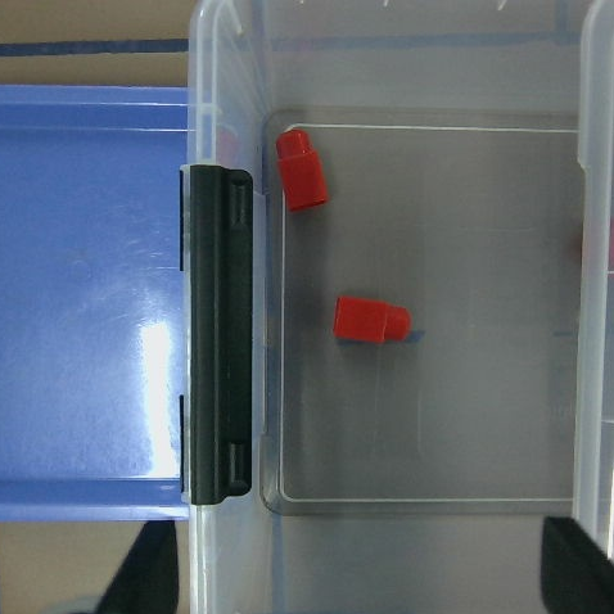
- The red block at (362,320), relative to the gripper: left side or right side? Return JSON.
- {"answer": "right"}
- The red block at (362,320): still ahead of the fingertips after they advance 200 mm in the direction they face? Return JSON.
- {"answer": true}
